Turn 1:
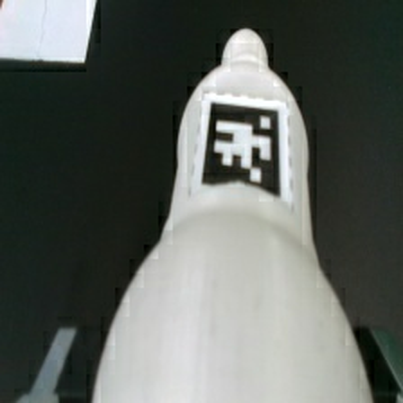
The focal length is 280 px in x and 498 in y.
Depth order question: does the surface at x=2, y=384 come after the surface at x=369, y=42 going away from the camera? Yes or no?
No.
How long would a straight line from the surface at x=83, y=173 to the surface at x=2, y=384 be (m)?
I get 0.053 m.
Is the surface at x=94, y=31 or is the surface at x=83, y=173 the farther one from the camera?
The surface at x=94, y=31 is the more distant one.
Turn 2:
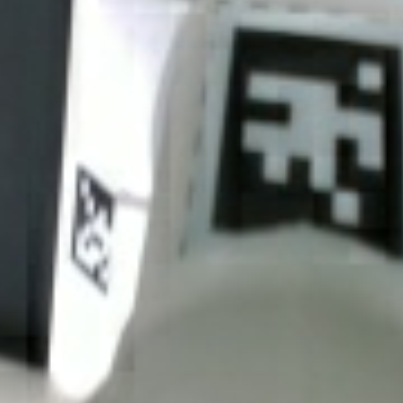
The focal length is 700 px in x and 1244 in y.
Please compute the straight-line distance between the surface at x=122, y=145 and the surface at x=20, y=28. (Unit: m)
It comes to 0.037 m.
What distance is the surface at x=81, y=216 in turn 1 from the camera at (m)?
0.118 m.
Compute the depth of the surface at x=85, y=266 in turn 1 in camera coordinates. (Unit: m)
I'd say 0.111 m.
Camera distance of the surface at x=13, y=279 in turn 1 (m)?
0.108 m or so.
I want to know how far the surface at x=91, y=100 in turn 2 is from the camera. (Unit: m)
About 0.213 m.
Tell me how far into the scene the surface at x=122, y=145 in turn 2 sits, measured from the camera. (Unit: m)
It's roughly 0.212 m from the lens.
